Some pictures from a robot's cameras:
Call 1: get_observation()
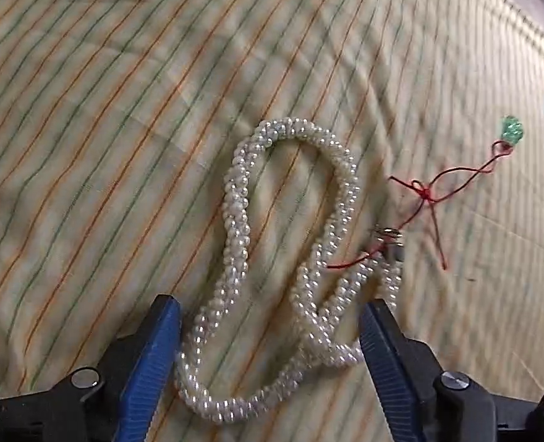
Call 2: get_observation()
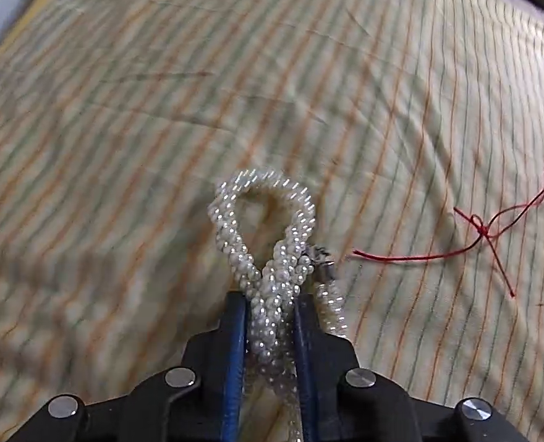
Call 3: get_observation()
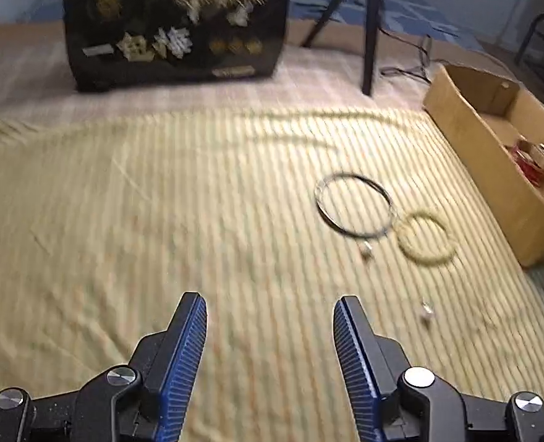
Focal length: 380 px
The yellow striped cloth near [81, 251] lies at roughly 24.1 cm from the camera.
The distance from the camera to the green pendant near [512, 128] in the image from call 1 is 21.1 cm.
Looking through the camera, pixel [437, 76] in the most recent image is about 40.4 cm away.
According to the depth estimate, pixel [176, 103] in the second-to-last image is 16.7 cm from the camera.
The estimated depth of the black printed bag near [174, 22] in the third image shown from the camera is 34.0 cm.
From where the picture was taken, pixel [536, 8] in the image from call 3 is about 165.2 cm away.
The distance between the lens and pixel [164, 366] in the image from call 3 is 8.2 cm.
